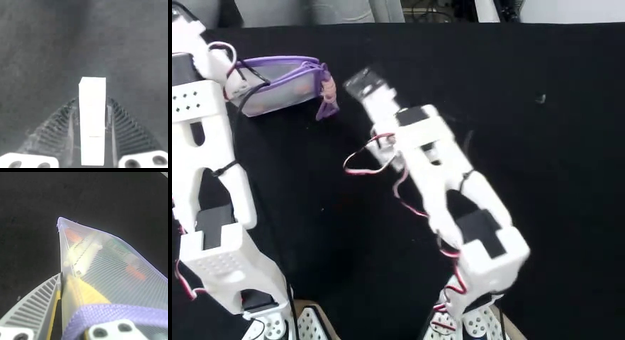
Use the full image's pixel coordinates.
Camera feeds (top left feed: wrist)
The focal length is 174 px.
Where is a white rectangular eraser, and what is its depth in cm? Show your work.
Pixel: (92, 117)
Endpoints: (79, 121), (105, 121)
Apparent size = 105 − 79 = 26 px
Real size ≈ 1.8 cm
Depth = focal length × real size / apparent size = 174 × 1.8 / 26 = 12.0 cm
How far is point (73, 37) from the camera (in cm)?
16.4
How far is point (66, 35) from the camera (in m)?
0.164
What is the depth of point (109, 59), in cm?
16.6
